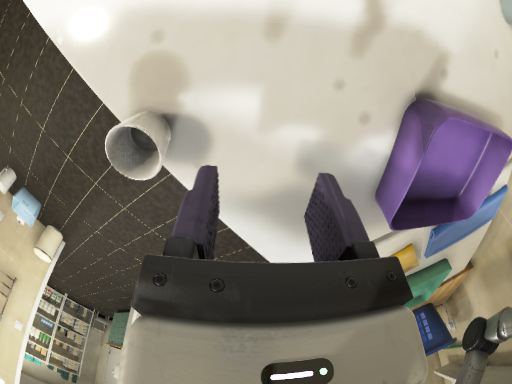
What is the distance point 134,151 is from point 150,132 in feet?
0.180

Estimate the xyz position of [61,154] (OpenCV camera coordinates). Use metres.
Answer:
(-1.403, -0.270, 1.090)

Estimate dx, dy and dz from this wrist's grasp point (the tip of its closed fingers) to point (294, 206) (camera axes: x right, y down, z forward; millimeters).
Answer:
(40, 16, 125)

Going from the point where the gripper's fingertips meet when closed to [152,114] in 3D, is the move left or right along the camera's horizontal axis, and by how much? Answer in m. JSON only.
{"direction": "left", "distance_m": 0.097}

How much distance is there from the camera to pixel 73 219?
5.085 feet

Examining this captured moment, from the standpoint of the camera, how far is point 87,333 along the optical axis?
11.012ft

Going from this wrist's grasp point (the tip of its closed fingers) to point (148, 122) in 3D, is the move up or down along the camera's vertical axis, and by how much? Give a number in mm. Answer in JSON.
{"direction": "up", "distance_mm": 57}

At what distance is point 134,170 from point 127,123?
5.1 centimetres

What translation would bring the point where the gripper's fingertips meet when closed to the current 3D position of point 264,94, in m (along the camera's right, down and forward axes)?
(0.001, -0.083, 0.037)

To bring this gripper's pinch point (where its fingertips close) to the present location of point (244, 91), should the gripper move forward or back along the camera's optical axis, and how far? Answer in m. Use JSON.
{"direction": "forward", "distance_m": 0.035}

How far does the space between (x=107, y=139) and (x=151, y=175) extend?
5.0cm

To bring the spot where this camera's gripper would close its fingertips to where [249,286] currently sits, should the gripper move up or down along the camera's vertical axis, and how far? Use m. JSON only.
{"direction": "down", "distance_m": 0.027}

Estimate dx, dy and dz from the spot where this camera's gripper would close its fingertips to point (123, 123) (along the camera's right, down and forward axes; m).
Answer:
(-0.107, -0.053, 0.006)

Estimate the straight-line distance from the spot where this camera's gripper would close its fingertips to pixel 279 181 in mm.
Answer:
102

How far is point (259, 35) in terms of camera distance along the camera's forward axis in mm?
135

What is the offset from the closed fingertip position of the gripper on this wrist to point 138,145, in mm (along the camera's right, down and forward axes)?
(-122, -47, 57)

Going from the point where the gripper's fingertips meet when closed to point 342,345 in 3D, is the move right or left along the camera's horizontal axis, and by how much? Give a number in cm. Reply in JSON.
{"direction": "right", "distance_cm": 1.8}

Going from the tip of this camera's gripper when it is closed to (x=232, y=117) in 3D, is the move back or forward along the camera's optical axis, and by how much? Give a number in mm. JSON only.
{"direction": "forward", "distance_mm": 50}

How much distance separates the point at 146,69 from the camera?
14.6cm

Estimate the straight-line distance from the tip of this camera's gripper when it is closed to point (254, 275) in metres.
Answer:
0.073
